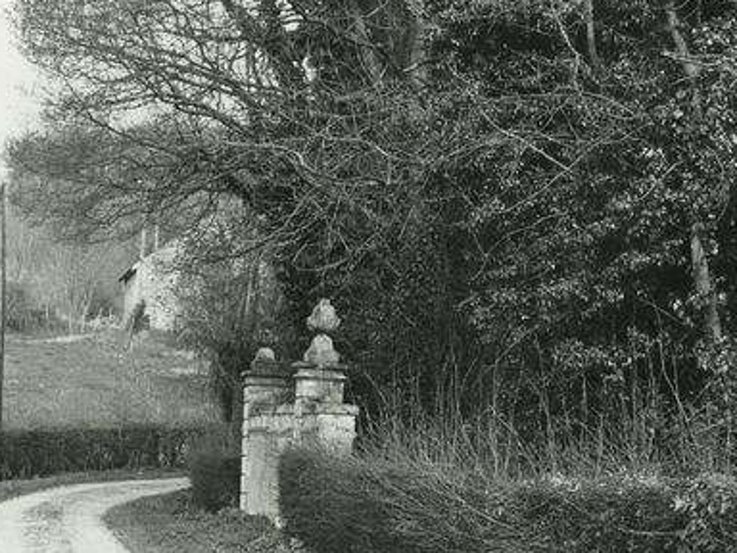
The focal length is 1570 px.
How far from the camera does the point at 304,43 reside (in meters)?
24.2

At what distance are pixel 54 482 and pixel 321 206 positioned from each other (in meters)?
15.5

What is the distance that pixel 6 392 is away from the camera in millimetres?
49496

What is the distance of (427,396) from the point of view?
72.8ft

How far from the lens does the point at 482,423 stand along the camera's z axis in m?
17.8

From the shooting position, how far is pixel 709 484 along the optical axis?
32.1 ft

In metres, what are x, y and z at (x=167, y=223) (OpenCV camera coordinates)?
(-3.43, -0.90, 26.67)

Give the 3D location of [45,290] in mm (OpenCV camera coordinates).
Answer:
(-14554, 645, 70046)

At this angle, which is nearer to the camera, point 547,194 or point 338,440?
point 547,194

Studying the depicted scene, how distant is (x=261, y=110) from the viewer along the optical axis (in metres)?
23.3

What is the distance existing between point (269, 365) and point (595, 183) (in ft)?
29.5

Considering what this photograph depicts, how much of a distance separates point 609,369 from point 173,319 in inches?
1604

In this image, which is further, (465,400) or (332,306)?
(332,306)

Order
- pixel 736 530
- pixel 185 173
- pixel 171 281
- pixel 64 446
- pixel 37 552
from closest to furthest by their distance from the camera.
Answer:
pixel 736 530
pixel 37 552
pixel 185 173
pixel 64 446
pixel 171 281

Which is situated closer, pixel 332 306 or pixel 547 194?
pixel 547 194

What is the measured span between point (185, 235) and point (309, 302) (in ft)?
9.11

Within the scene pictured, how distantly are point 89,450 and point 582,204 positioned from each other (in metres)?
25.4

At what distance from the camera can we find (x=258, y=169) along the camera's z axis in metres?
23.2

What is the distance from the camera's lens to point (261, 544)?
19967 mm

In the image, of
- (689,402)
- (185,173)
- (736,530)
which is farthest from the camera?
(185,173)

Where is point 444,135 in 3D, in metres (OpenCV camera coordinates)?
(0.89, -1.66, 18.40)

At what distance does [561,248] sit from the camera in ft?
54.9

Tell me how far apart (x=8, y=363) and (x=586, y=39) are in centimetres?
4010
